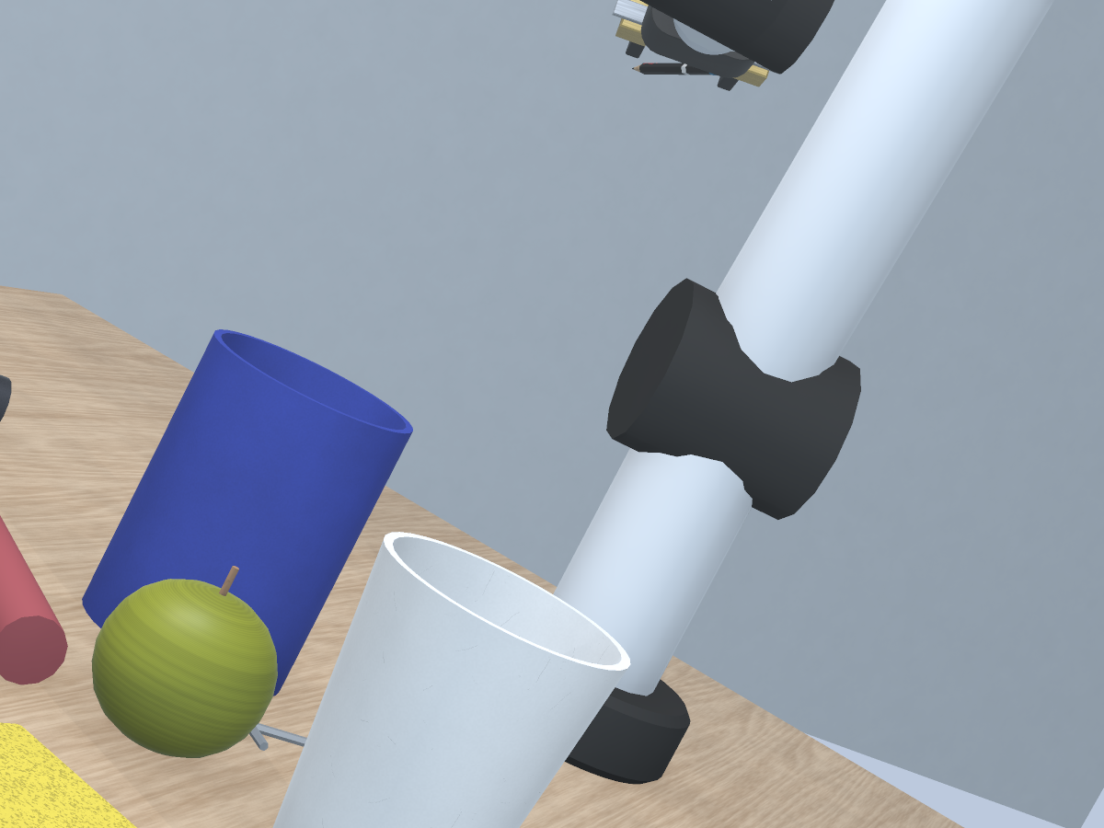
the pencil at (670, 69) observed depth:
146.5 centimeters
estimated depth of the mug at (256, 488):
82.2 centimeters
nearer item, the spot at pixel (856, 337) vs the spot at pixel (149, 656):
the spot at pixel (149, 656)
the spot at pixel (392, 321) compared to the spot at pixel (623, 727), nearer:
the spot at pixel (623, 727)
